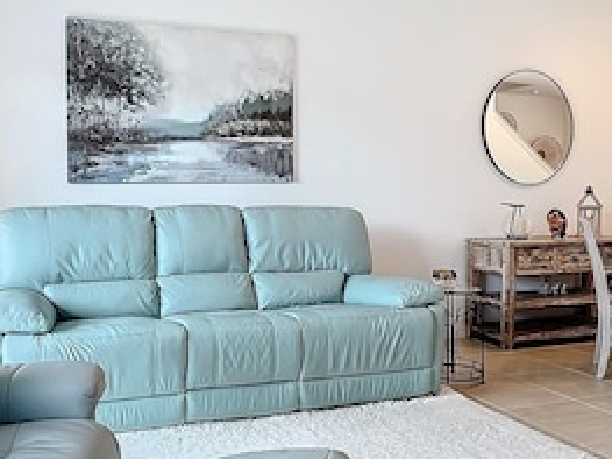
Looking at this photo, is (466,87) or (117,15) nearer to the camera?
(117,15)

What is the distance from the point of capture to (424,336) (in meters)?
3.70

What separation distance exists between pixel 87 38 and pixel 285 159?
1.45 m

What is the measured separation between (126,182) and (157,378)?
4.52ft

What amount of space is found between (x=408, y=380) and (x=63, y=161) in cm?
229

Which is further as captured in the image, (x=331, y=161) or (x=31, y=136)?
(x=331, y=161)

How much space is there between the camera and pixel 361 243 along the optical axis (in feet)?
13.9

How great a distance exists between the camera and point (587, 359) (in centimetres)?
470

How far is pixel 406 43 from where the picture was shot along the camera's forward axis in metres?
4.87

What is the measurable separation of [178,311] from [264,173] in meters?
1.21

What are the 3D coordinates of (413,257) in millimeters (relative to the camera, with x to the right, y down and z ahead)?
(739, 190, 4997)

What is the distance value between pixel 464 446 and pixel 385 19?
296 cm

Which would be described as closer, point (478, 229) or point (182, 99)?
point (182, 99)

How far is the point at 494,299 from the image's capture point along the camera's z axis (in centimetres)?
491

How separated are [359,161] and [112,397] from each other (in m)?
2.43

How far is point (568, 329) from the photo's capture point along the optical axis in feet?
16.9

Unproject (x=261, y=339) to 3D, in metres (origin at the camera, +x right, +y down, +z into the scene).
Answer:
(-0.23, 0.52, 3.32)

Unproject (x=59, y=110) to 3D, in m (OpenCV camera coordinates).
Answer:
(-1.46, -0.70, 3.85)

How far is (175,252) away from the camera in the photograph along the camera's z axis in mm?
3752

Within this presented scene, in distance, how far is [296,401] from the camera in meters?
3.43

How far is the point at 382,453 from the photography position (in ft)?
9.64
